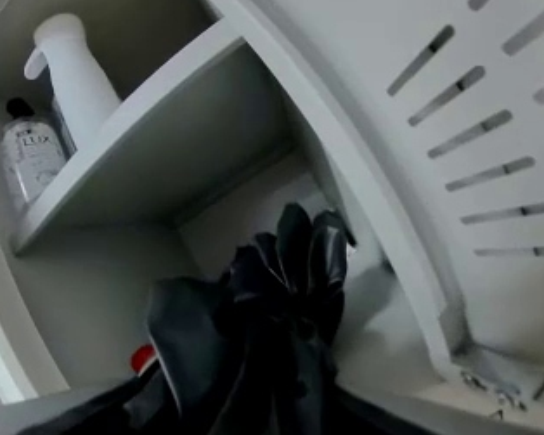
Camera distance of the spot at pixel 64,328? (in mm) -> 180 millimeters.
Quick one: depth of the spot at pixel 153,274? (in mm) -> 353 millimeters.
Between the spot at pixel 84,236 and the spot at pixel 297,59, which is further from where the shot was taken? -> The spot at pixel 84,236.
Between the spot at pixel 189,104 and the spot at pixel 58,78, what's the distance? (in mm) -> 140 millimeters.
